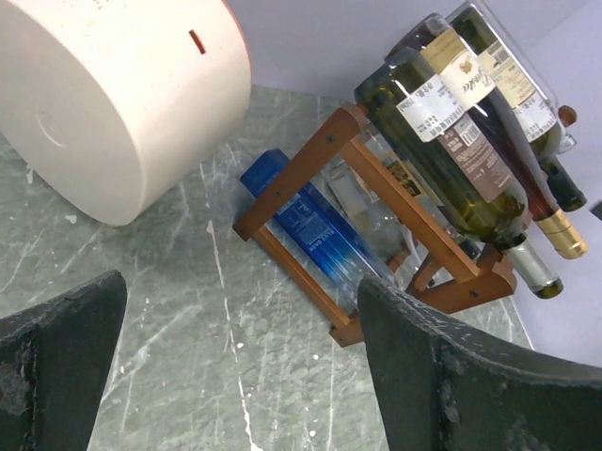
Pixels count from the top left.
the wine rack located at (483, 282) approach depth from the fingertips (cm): 11.9
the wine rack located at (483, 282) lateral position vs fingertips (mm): right by 215
